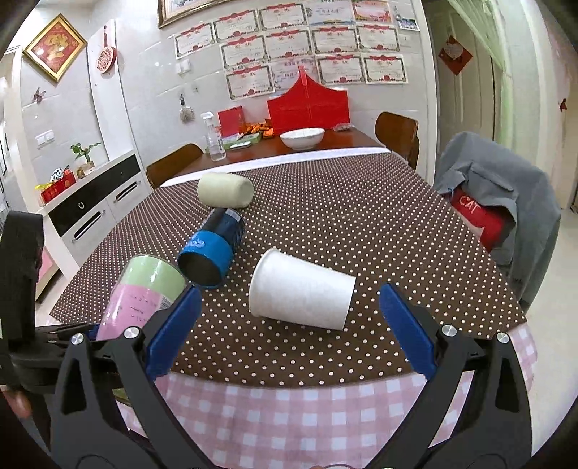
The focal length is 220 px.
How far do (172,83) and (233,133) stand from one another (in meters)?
0.616

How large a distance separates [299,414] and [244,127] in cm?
133.2

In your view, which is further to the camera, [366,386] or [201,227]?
[201,227]

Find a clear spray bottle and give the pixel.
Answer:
(215, 139)

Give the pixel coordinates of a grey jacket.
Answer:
[505,188]

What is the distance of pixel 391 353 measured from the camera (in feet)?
0.546

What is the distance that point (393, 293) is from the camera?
9.5 cm

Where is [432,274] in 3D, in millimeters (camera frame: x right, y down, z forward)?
(178, 65, 232)

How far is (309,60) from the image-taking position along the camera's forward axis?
1.048m

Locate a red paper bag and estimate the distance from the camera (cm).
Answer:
[308, 104], 101.6 cm

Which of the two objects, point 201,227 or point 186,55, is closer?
point 201,227

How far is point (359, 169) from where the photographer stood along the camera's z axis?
21.52 inches

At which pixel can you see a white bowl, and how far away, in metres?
(302, 138), 0.750 metres

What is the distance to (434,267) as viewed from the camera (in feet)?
0.786

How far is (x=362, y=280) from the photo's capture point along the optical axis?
0.253 metres

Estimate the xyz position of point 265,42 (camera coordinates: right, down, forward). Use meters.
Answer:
(-0.146, -1.060, 0.987)

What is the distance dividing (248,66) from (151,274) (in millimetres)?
1342

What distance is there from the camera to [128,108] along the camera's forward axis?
3.872 ft

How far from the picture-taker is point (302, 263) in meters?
0.211

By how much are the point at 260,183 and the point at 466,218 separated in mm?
588

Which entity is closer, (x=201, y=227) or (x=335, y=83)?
(x=201, y=227)
